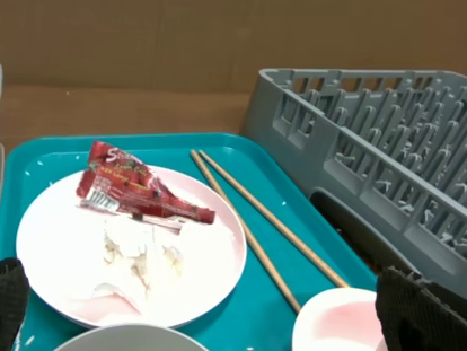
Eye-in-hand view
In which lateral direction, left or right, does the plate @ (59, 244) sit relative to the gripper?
Left.
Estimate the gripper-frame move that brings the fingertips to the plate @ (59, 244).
11.4 centimetres to the left / 12.3 centimetres down / 15.6 centimetres forward.
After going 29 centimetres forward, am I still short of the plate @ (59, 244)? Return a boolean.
False
